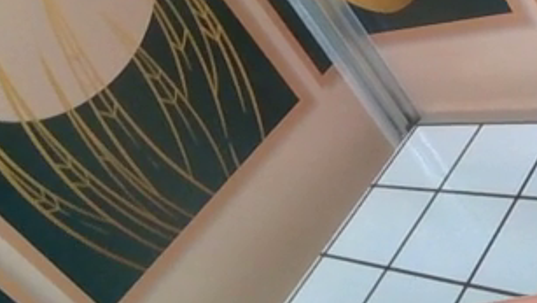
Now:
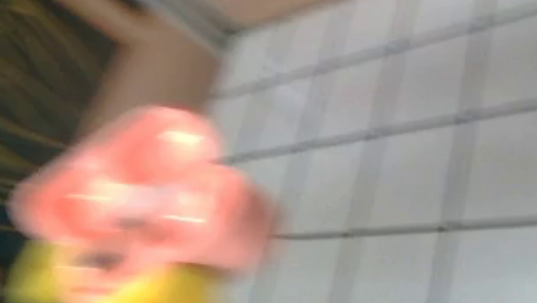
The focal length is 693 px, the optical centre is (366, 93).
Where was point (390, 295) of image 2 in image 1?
out of view
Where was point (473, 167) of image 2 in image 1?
out of view
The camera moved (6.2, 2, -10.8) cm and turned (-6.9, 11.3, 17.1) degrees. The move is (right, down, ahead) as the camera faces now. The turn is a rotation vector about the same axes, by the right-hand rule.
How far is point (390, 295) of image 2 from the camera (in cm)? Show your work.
Same point in image 1: out of view, so can't triangulate
Depth ≈ 54.3 cm
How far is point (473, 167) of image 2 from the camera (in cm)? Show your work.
Same point in image 1: out of view, so can't triangulate
Depth ≈ 55.7 cm
